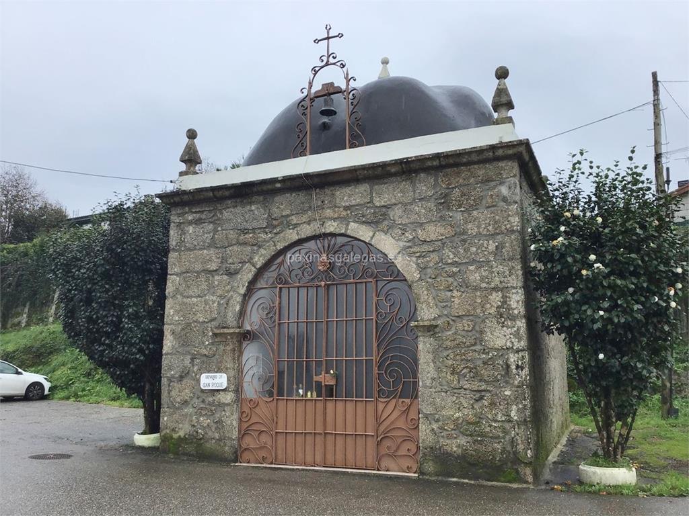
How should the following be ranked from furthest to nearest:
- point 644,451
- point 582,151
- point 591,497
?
point 644,451 > point 582,151 > point 591,497

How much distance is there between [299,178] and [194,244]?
1599 mm

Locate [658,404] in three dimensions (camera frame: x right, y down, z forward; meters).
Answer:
(6.13, 2.86, 11.04)

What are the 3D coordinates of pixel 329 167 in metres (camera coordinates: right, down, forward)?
(-0.17, -1.02, 6.38)

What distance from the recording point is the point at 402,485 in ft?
16.8

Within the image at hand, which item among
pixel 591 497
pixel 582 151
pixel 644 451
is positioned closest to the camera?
pixel 591 497

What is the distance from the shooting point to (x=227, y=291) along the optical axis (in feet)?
21.5

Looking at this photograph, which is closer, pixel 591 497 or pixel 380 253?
pixel 591 497

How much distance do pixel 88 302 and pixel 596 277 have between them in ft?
20.1

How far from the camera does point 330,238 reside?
6.29m

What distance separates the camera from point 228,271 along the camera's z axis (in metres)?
6.62

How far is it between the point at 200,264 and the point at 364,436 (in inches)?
110

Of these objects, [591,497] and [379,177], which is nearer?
[591,497]

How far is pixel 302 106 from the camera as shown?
7168 mm

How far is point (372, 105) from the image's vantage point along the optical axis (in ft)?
22.6

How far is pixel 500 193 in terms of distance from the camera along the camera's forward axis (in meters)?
5.57

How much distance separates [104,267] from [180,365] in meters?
1.76

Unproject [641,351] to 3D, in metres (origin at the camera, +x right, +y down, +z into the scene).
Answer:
(2.67, 0.84, 5.08)

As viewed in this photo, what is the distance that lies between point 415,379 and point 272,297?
1872 mm

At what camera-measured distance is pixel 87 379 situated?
1459 cm

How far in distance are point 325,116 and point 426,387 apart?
3.51 metres

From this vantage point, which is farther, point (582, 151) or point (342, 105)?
point (342, 105)

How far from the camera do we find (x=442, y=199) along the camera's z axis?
5.80m
